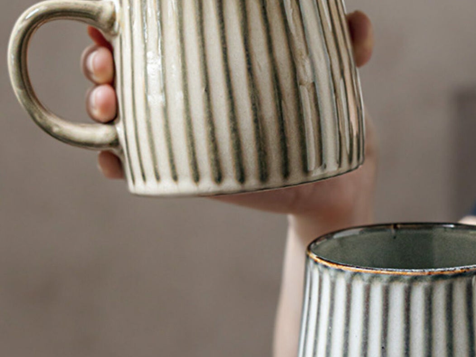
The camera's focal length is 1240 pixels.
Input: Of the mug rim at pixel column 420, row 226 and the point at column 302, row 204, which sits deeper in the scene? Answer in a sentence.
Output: Of the pair the mug rim at pixel column 420, row 226 and the point at column 302, row 204, the one farther out is the point at column 302, row 204.
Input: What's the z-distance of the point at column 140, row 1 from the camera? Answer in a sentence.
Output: The distance between the lens and the point at column 140, row 1 is 0.453 meters.
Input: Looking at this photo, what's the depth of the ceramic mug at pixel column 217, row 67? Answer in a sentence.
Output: The ceramic mug at pixel column 217, row 67 sits 0.446 meters from the camera.
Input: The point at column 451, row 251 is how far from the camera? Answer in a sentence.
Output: The camera sees the point at column 451, row 251 at a depth of 0.479 meters.
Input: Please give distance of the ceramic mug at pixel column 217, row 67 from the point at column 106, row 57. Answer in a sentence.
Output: Measured in 3D, the distance from the ceramic mug at pixel column 217, row 67 to the point at column 106, row 57 is 0.065 meters.
